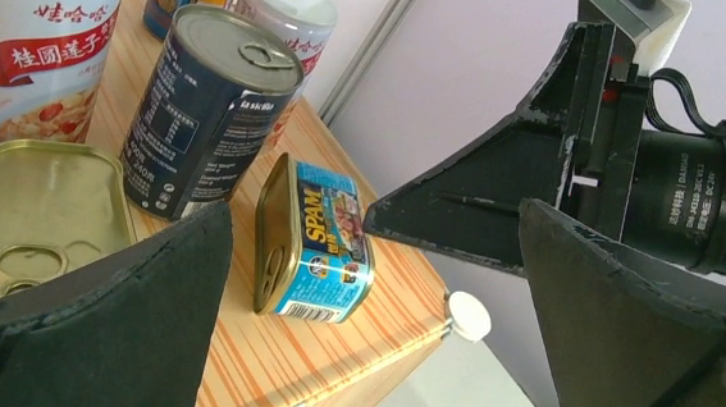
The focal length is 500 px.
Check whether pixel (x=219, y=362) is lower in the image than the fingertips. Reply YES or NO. YES
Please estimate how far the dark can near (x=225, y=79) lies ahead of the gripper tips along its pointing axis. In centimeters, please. 10.2 centimeters
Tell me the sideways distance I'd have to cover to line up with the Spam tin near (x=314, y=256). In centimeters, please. left 3.2 centimeters
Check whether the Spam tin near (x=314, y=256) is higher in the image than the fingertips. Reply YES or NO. NO
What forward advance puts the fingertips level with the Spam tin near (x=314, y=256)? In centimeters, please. 4.2 centimeters
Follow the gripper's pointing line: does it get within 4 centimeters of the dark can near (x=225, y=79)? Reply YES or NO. NO
